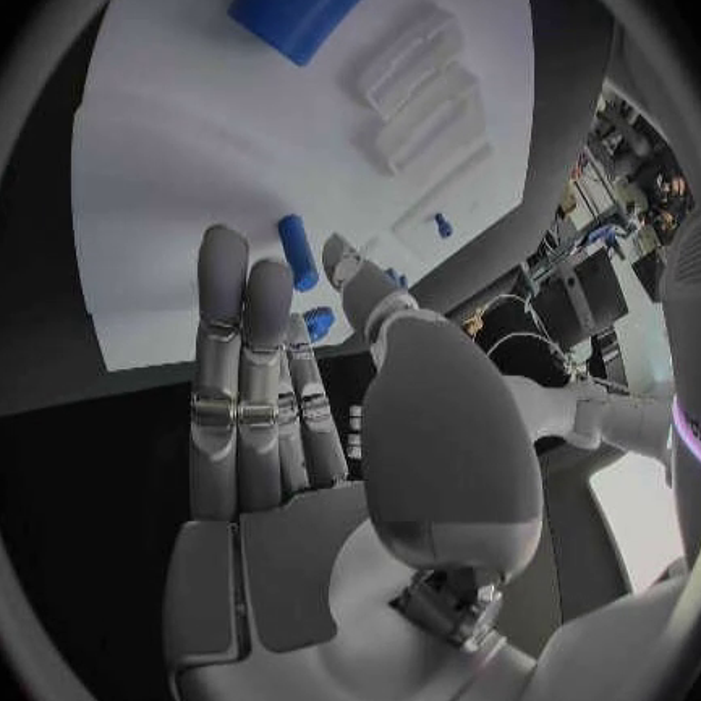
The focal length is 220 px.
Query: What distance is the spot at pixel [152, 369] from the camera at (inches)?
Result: It's roughly 7.8 inches from the lens.
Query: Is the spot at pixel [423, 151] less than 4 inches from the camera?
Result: No
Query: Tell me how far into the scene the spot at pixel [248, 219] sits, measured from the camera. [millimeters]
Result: Approximately 116 millimeters.
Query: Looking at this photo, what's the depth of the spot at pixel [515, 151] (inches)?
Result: Somewhere near 5.5 inches.
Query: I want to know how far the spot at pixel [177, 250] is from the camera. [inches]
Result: 4.0 inches, roughly.
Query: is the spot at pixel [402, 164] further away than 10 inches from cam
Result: No
